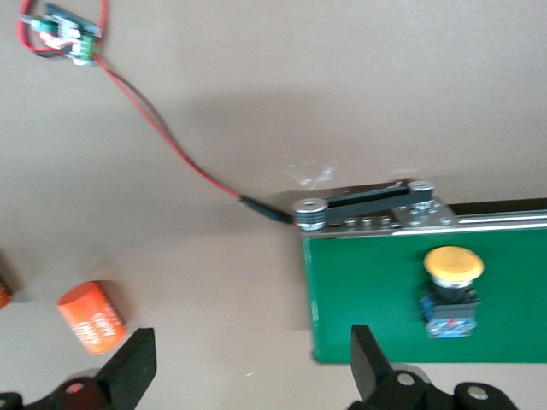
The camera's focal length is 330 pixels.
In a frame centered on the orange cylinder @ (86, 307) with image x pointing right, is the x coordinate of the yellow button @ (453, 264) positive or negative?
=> Positive
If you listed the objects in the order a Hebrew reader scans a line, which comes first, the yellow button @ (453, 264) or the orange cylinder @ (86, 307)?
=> The yellow button
